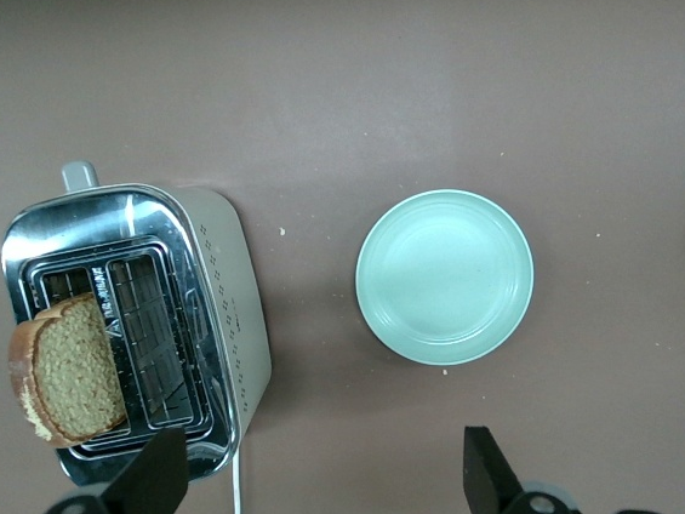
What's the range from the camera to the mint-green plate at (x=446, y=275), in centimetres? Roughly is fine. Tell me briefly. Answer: The depth of the mint-green plate at (x=446, y=275) is 54 centimetres.
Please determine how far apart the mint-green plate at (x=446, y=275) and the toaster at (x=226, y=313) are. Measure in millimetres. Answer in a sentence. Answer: The real-world distance between the mint-green plate at (x=446, y=275) and the toaster at (x=226, y=313) is approximately 260 millimetres.
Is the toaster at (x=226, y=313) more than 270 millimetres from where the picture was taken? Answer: yes
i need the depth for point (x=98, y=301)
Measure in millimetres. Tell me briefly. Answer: Along the camera's viewing axis, point (x=98, y=301) is 365 millimetres out.
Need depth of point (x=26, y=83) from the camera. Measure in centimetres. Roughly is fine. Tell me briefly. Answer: The camera is separated from point (x=26, y=83) by 53 centimetres.
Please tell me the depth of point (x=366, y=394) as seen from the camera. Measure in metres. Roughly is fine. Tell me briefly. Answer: From the lens, point (x=366, y=394) is about 0.56 metres away.
